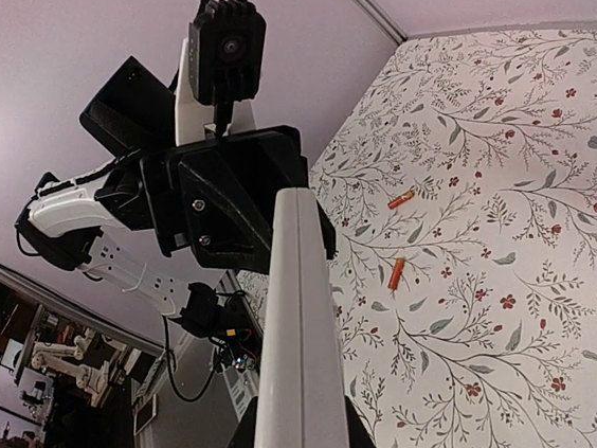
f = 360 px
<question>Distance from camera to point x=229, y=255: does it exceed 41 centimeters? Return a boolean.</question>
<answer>False</answer>
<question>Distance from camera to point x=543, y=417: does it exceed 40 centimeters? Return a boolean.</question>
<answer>False</answer>
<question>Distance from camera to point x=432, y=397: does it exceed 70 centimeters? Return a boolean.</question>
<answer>False</answer>
